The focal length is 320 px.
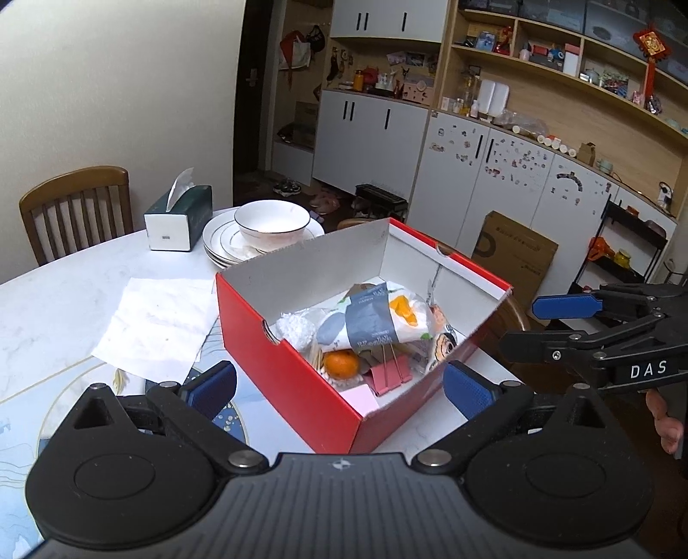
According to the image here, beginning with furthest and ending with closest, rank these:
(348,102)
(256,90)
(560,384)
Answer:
(256,90), (348,102), (560,384)

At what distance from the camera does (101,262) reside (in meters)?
0.46

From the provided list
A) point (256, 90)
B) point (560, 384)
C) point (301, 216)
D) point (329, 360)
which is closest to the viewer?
point (329, 360)

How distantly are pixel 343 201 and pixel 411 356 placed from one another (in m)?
2.44

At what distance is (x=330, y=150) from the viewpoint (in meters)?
2.43

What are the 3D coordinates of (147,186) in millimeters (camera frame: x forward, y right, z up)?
(1066, -762, 398)

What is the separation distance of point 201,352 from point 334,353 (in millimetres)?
164

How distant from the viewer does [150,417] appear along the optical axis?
0.08 m

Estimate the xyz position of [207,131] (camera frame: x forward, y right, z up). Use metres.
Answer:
(1.134, -0.545, 0.639)

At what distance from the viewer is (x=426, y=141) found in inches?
73.10

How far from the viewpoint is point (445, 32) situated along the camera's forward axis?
144.4cm

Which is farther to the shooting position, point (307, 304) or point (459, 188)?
point (459, 188)

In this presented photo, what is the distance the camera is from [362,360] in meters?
0.34

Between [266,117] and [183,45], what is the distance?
2.10 metres

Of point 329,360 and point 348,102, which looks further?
point 348,102

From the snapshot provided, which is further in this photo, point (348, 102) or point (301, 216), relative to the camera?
point (348, 102)

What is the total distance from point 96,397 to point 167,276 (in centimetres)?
44.1

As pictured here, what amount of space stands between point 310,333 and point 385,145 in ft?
6.64

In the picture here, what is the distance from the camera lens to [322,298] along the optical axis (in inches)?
18.08

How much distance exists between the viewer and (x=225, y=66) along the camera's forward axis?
1012mm

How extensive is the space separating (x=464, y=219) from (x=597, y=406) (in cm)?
198.6

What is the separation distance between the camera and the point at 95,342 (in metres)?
0.33

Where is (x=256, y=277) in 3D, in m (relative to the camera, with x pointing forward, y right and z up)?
(0.352, -0.094, 0.011)
